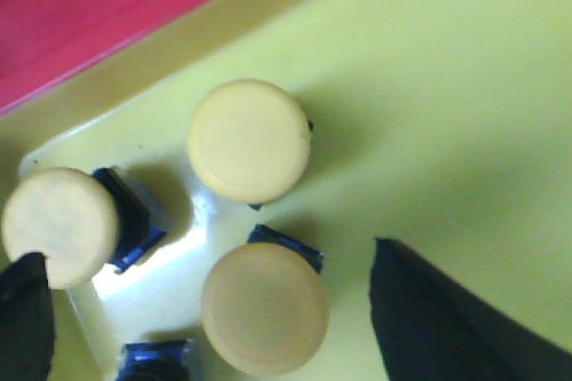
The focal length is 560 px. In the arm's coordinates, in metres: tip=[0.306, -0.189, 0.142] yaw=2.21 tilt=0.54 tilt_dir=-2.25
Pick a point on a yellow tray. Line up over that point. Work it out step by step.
Yellow tray: pixel (419, 29)
Spot straight below the gripper: (246, 271)
Offset right in the image ≈ 0.071 m
Offset up in the image ≈ 0.096 m
Image right, in the arm's axes = (cos(yaw), sin(yaw)) = (cos(2.21), sin(2.21)) = (-0.597, 0.803)
Image up, in the arm's axes = (-sin(yaw), cos(yaw)) = (-0.803, -0.597)
Move = offset right * image right + offset up * image up = 0.071 * (-0.597, 0.803) + 0.096 * (-0.803, -0.597) = (-0.119, 0.000) m
Target = tip + move = (0.306, -0.189) + (-0.119, 0.000) = (0.187, -0.189) m
Distance to move = sqrt((-0.119)^2 + 0.000^2) = 0.119 m
Lined up to begin with (within 0.02 m)? 0.119 >= 0.02, so no
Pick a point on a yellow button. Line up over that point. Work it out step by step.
Yellow button: pixel (263, 298)
Spot straight below the gripper: (246, 271)
Offset right in the image ≈ 0.005 m
Offset up in the image ≈ -0.008 m
Image right, in the arm's axes = (cos(yaw), sin(yaw)) = (cos(2.21), sin(2.21)) = (-0.597, 0.803)
Image up, in the arm's axes = (-sin(yaw), cos(yaw)) = (-0.803, -0.597)
Move = offset right * image right + offset up * image up = 0.005 * (-0.597, 0.803) + (-0.008) * (-0.803, -0.597) = (0.003, 0.009) m
Target = tip + move = (0.306, -0.189) + (0.003, 0.009) = (0.309, -0.180) m
Distance to move = sqrt(0.003^2 + 0.009^2) = 0.009 m
Lined up to begin with (within 0.02 m)? 0.009 < 0.02, so yes
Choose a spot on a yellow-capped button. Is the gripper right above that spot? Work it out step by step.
Yellow-capped button: pixel (248, 143)
Spot straight below the gripper: (246, 271)
Offset right in the image ≈ 0.003 m
Offset up in the image ≈ 0.038 m
Image right, in the arm's axes = (cos(yaw), sin(yaw)) = (cos(2.21), sin(2.21)) = (-0.597, 0.803)
Image up, in the arm's axes = (-sin(yaw), cos(yaw)) = (-0.803, -0.597)
Move = offset right * image right + offset up * image up = 0.003 * (-0.597, 0.803) + 0.038 * (-0.803, -0.597) = (-0.032, -0.020) m
Target = tip + move = (0.306, -0.189) + (-0.032, -0.020) = (0.274, -0.209) m
Distance to move = sqrt((-0.032)^2 + (-0.020)^2) = 0.038 m
Lined up (within 0.02 m)? 0.038 >= 0.02, so no
